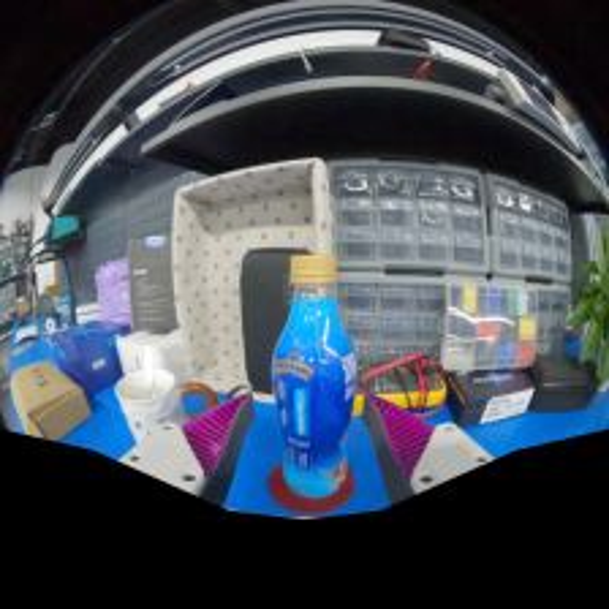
1. How far should the jaws open to grab the blue bottle, in inches? Roughly is fine. Use a full sentence.
In reality, the blue bottle is 2 inches wide.
2. Given the blue bottle and the white cup-like container, return the one farther from the camera. Use a full sentence.
For the blue bottle versus the white cup-like container, the deeper object is the white cup-like container.
3. how far between the blue bottle at x=314, y=360 and the white cup-like container at x=145, y=409
Give it in inches. Roughly is fine. Use a full sentence.
Going straight from the blue bottle at x=314, y=360 to the white cup-like container at x=145, y=409 covers 7 inches.
